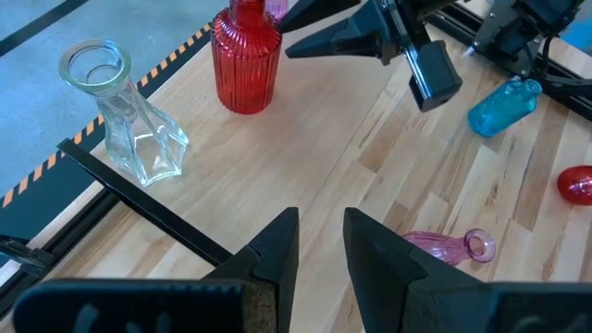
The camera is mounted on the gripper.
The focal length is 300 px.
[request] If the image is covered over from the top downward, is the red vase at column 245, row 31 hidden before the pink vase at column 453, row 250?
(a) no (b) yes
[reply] b
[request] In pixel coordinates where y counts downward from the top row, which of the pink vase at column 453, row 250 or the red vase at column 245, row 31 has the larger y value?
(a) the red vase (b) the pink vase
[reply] b
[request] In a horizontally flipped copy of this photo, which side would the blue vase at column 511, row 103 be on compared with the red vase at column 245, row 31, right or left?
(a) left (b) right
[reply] a
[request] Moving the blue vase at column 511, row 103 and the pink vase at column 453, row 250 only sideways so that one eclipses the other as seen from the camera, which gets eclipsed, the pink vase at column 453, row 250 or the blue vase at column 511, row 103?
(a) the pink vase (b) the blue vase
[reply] b
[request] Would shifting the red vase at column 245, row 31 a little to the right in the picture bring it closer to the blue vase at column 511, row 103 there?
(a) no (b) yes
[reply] b
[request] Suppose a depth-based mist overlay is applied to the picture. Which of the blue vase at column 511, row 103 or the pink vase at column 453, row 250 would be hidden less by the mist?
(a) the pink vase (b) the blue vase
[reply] a
